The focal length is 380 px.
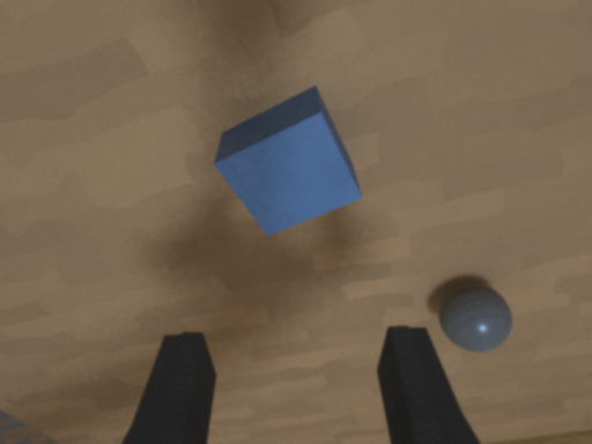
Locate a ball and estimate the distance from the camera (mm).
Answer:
[475, 317], 220 mm

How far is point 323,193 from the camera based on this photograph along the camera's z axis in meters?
0.17

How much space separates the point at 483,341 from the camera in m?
0.22

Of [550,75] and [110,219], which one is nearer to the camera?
[550,75]

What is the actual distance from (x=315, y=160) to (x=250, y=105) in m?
0.04

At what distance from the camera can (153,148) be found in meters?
0.18

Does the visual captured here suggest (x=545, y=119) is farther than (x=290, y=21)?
Yes

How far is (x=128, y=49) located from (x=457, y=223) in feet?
0.62

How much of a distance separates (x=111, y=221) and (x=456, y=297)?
208 mm

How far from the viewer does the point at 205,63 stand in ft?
0.52

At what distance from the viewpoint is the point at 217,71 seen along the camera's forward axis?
159 millimetres

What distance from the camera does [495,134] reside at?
0.18 meters

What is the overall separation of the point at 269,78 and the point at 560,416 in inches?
17.73

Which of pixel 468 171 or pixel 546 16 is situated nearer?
pixel 546 16

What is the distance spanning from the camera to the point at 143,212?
206 millimetres

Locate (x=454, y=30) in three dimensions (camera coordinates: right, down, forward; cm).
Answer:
(6.4, -7.7, 15.2)

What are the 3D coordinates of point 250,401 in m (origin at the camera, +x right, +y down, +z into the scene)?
(-0.043, 0.168, 0.351)

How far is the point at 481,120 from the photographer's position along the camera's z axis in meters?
0.18

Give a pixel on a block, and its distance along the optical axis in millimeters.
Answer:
[288,163], 156 millimeters
